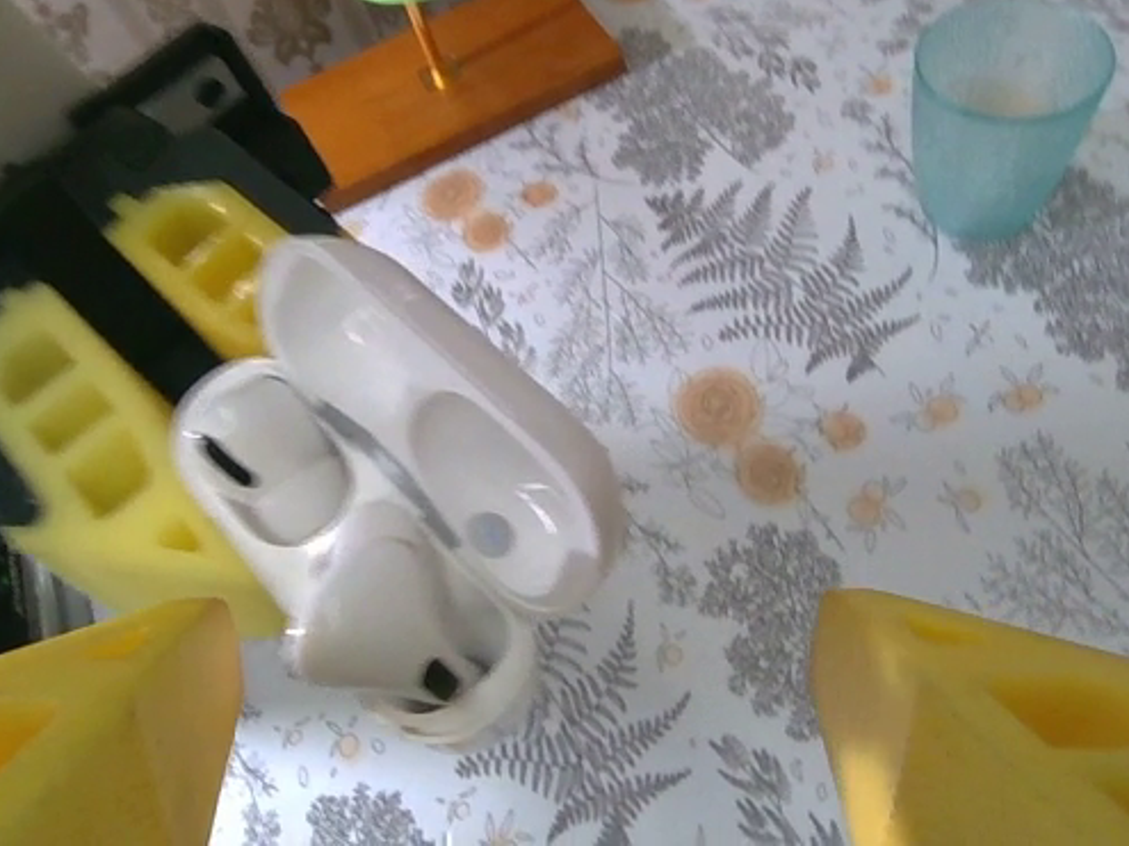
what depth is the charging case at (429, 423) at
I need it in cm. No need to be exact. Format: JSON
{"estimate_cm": 11}
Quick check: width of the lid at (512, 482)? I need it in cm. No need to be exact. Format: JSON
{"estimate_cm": 2}
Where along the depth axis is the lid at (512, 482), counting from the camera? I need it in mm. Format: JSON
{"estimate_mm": 101}
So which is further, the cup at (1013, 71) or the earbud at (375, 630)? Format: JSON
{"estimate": "cup"}
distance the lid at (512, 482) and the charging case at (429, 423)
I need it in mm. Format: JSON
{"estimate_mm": 12}
